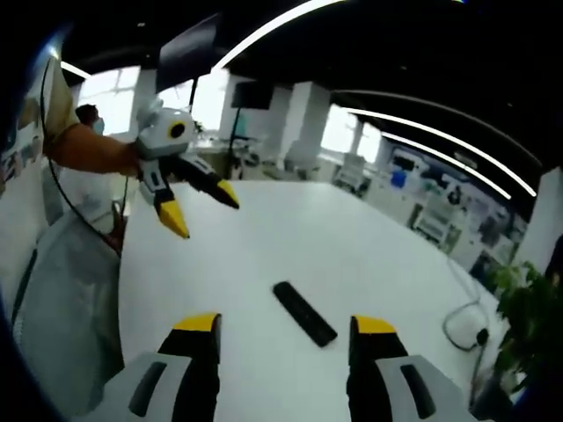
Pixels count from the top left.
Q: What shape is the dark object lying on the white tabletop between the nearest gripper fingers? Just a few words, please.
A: A long, thin rectangle
Q: Which one is farther, camera-wise: the point at (416,170) or the point at (151,105)?
A: the point at (416,170)
Q: Checking: how far is the point at (251,228) from the remote control at (303,313)? [cm]
A: 29.8 cm
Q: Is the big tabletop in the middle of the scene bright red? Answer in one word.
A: No
Q: Guess how far the remote control at (303,313) is from the lens. [cm]
A: 29.2 cm
Q: Can you tell how far the point at (357,113) is from the camera? [cm]
A: 407.9 cm
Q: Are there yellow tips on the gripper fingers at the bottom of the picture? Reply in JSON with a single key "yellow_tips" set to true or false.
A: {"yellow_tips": true}
